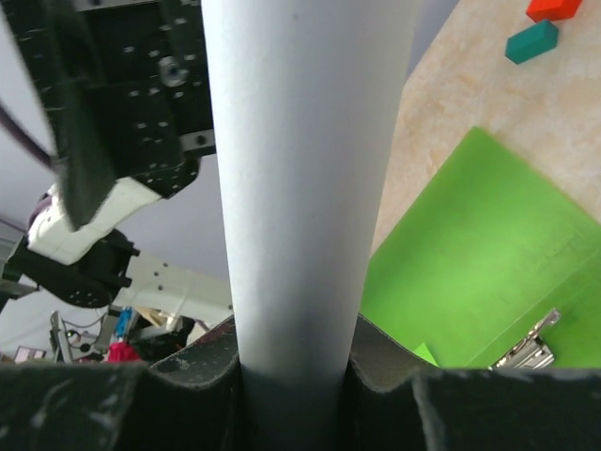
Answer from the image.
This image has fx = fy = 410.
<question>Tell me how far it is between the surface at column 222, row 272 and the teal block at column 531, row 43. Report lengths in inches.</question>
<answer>30.1 in</answer>
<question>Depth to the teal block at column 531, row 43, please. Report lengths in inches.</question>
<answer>18.2 in</answer>
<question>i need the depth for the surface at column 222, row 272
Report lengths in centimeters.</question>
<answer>98.1 cm</answer>
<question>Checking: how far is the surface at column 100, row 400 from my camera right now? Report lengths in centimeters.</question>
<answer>3.3 cm</answer>
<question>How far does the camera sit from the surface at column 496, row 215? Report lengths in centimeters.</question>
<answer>46.0 cm</answer>
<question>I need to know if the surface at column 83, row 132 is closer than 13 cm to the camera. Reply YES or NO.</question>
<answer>NO</answer>
